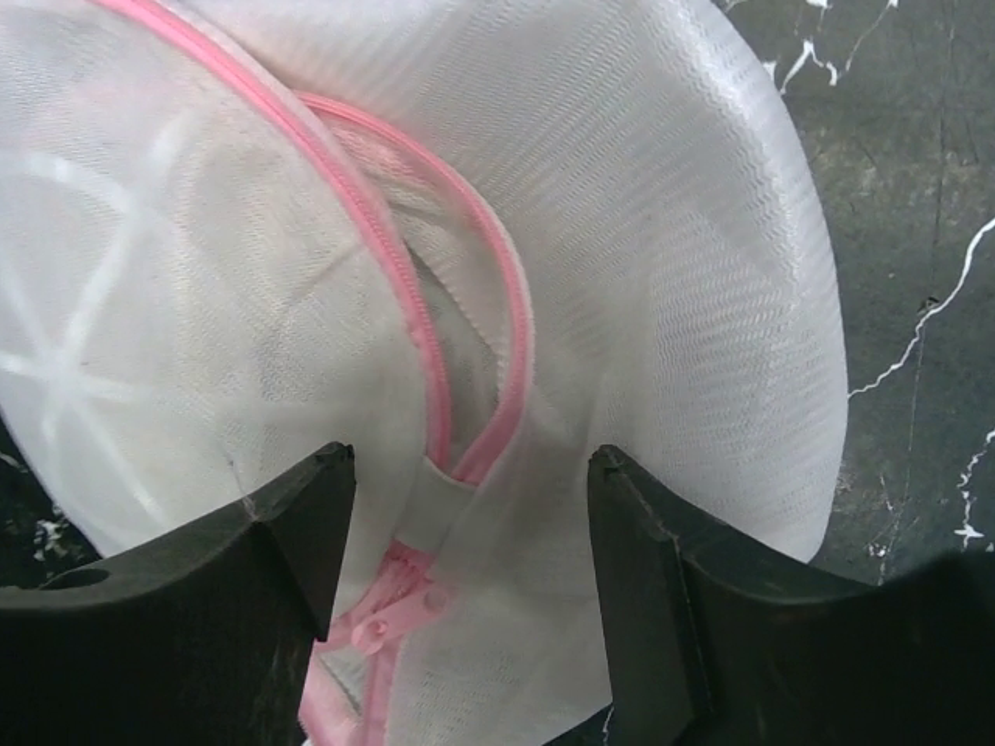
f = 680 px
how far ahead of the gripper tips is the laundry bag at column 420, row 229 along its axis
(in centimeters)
2.7

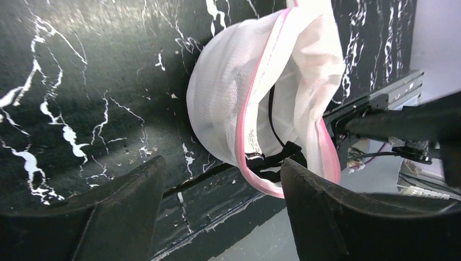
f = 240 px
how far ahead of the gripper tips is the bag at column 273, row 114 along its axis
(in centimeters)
12.7

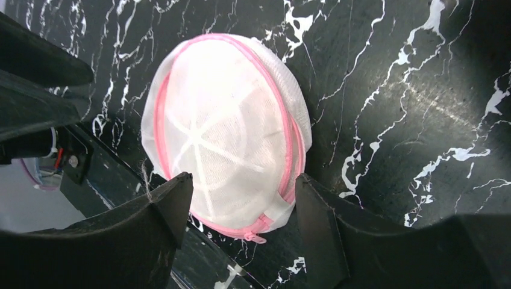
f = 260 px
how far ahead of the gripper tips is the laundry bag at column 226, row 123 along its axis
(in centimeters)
6.0

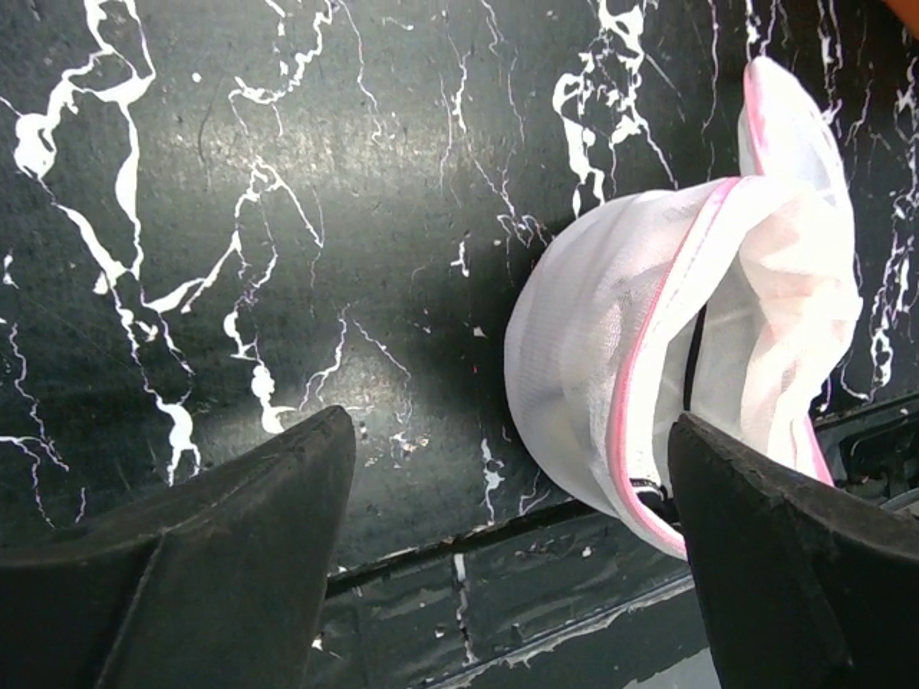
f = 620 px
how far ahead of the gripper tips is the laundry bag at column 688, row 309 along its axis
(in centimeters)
4.6

